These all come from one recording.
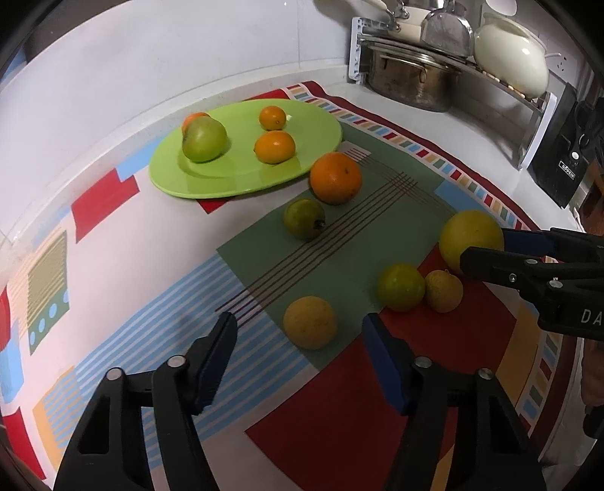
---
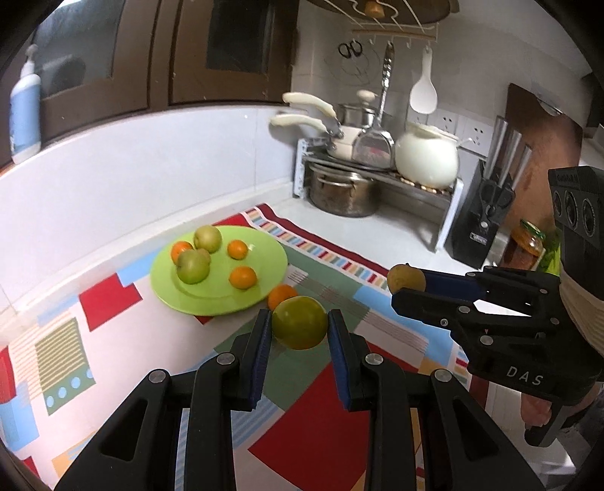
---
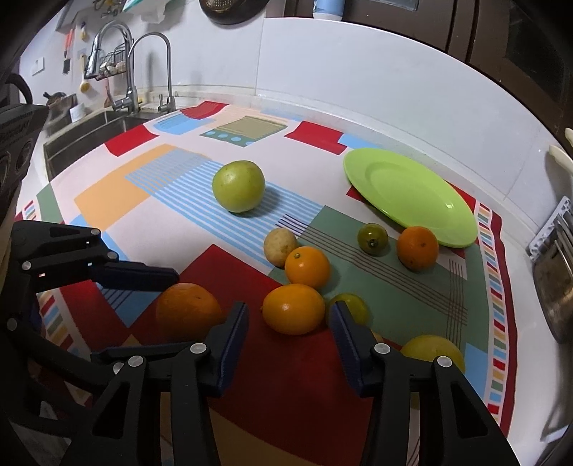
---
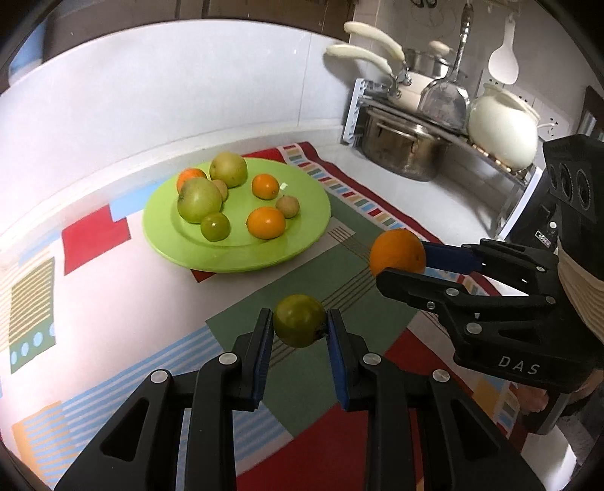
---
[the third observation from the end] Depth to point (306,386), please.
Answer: 0.217 meters.
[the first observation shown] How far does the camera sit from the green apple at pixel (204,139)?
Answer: 0.193 meters.
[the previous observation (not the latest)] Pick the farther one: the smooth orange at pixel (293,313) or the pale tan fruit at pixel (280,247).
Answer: The pale tan fruit.
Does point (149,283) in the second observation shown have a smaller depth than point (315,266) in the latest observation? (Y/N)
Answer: N.
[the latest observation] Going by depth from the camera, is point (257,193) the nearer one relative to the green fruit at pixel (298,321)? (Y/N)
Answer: N.
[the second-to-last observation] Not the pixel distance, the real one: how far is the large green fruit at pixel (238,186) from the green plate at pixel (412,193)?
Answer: 0.247 meters.
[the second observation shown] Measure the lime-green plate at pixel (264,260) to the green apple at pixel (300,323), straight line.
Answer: 0.273 meters.
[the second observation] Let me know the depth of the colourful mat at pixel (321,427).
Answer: 0.179 meters.
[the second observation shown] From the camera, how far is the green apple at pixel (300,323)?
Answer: 0.109 meters.
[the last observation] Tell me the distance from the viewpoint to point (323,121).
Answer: 0.439 meters.
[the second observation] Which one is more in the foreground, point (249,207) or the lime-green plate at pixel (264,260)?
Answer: The lime-green plate at pixel (264,260).
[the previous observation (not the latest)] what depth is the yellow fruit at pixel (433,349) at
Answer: 0.098 meters.
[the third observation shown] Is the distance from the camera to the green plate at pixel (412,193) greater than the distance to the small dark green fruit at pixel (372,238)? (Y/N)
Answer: Y.
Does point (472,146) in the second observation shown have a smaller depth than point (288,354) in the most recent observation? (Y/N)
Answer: N.
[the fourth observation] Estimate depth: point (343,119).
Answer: 0.472 meters.
